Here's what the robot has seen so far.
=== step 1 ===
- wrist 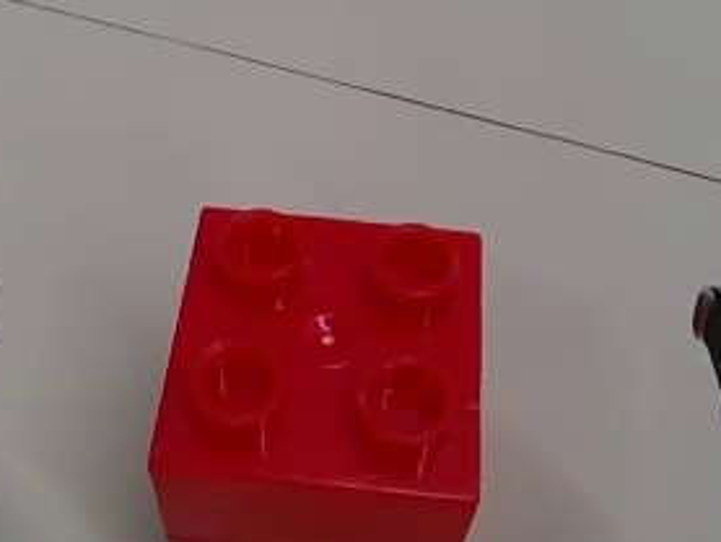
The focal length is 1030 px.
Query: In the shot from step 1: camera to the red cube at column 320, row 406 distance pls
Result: 0.101m
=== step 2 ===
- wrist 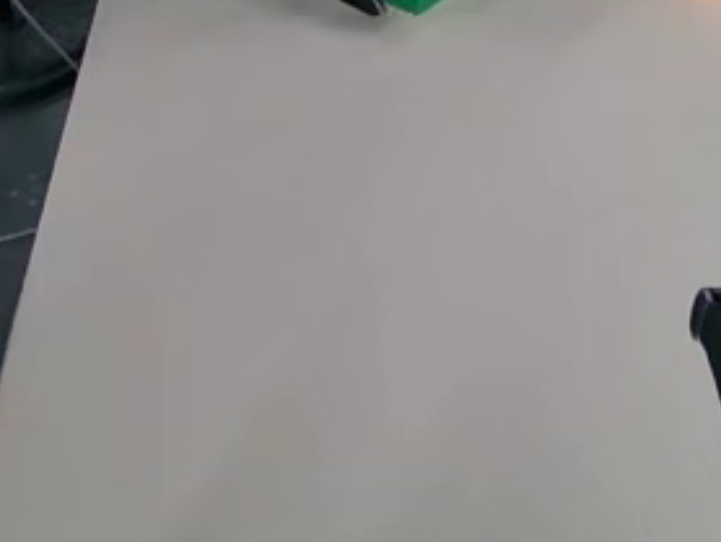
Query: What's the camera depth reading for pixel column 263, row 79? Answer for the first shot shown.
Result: 0.178m
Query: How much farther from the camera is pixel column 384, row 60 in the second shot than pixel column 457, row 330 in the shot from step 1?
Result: 0.299m
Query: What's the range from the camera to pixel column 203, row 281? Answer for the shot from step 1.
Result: 0.109m
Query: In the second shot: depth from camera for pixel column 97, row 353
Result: 0.307m
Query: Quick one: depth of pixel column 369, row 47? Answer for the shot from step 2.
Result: 0.413m
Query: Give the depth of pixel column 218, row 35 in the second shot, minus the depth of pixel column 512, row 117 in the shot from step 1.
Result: 0.255m
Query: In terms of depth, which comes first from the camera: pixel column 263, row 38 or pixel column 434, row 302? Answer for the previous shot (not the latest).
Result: Pixel column 434, row 302
